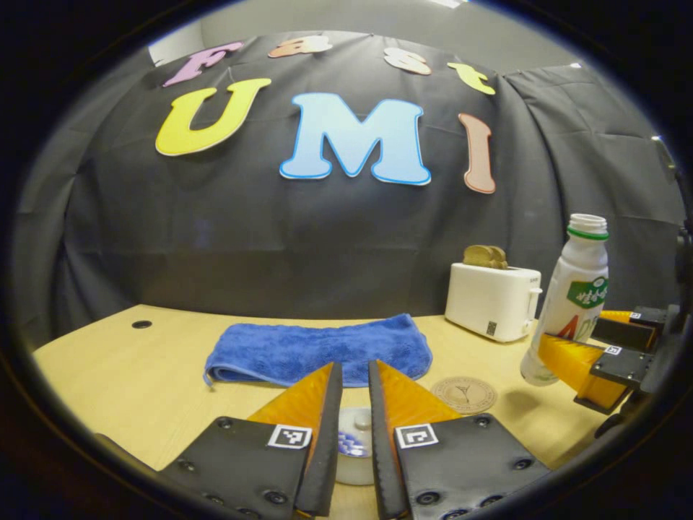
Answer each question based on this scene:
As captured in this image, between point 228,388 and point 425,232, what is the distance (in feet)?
1.981

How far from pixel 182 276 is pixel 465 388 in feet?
2.344

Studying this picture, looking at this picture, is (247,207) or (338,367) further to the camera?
(247,207)

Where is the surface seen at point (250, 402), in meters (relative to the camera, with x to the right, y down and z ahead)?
(-0.130, 0.212, 0.234)

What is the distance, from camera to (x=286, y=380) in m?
0.292

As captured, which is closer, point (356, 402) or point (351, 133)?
point (356, 402)

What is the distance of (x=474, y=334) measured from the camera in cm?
47.8

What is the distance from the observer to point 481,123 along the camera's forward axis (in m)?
0.595

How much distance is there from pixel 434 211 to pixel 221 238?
584 mm

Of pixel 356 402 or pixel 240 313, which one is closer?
pixel 356 402

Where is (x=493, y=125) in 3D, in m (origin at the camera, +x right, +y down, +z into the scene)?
(0.545, -0.586, 0.601)

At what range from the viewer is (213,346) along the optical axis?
0.385 meters

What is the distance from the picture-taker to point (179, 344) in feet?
1.179

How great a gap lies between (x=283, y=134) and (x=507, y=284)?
686mm

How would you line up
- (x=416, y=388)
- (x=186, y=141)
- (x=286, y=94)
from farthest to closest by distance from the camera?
(x=286, y=94) > (x=186, y=141) > (x=416, y=388)

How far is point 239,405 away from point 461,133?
3.082ft

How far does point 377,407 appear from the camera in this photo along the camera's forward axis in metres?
0.083

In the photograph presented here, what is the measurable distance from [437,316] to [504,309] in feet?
0.888

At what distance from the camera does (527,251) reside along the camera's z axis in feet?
2.049

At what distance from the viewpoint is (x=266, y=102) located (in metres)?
0.516

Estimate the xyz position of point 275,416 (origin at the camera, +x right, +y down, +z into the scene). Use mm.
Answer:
(-31, 73, 73)

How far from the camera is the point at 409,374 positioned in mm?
311

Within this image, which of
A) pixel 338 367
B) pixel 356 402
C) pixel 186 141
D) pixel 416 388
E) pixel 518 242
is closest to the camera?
pixel 416 388
